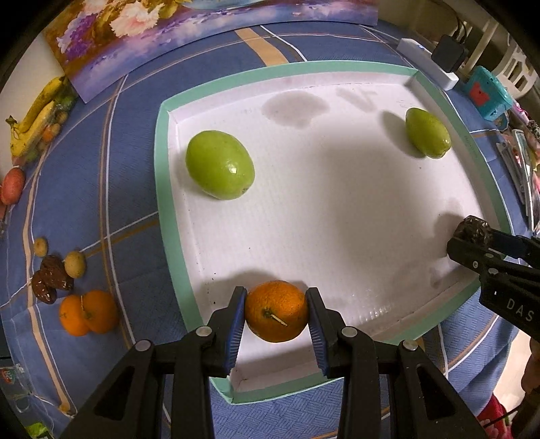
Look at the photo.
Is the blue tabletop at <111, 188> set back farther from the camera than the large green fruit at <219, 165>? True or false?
True.
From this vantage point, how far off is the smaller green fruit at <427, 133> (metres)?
Roughly 0.121 metres.
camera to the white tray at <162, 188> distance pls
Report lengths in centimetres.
Roughly 12.1 centimetres.
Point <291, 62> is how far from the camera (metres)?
Roughly 0.167 metres.
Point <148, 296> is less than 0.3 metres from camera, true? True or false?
True.
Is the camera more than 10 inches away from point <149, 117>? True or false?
False.
